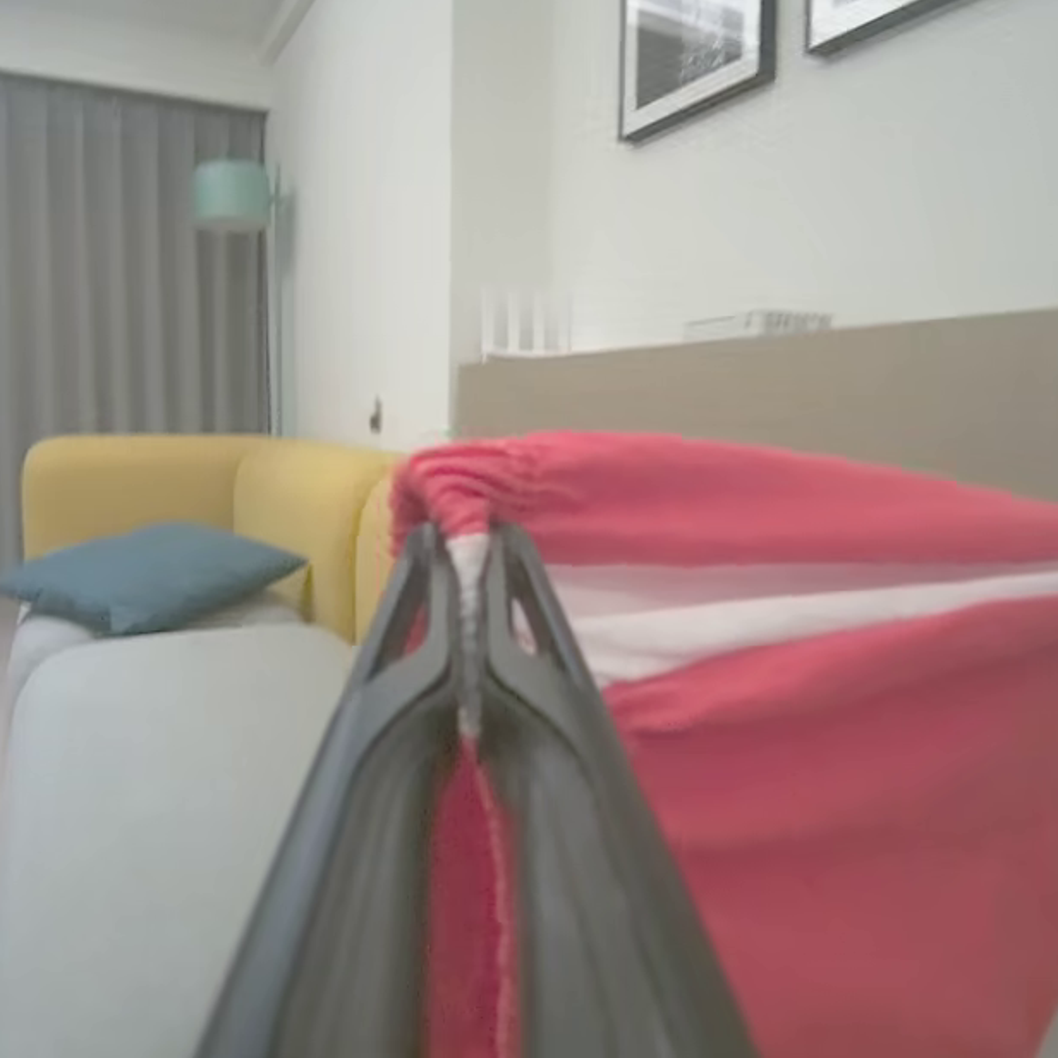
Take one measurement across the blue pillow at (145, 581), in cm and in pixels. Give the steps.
Actual size ≈ 50.6 cm
Opposite edges: (31, 610), (278, 548)
Apparent size = sqrt((278 - 31)^2 + (610 - 548)^2) = 255 px
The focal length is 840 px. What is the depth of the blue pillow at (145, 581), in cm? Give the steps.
Depth = focal length * actual size / apparent size = 840 * 50.6 / 255 = 166.7 cm
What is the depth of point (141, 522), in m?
2.71
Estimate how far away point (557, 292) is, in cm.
208.8
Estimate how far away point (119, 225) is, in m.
3.50
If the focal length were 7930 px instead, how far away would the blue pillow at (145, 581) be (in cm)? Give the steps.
Depth = focal length * actual size / apparent size = 7930 * 50.6 / 255 = 1573.6 cm
